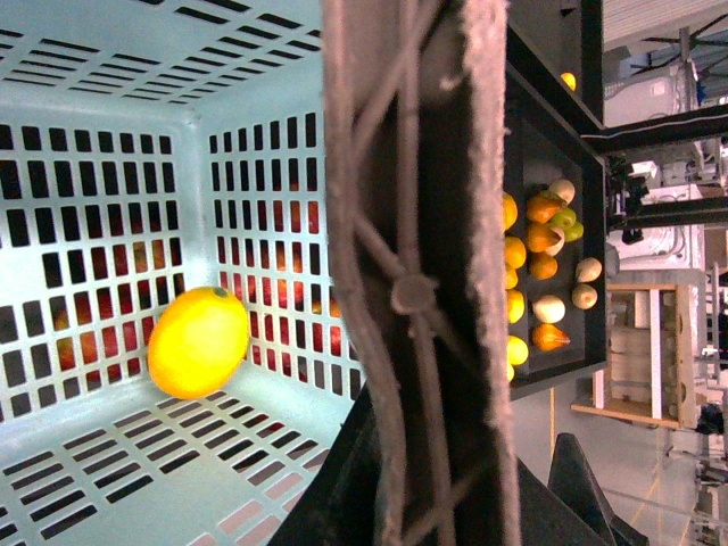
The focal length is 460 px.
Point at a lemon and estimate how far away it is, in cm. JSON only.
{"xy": [199, 342], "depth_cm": 30.4}
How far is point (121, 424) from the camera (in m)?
0.302
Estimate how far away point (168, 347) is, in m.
0.301
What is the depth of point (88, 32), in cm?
18.4
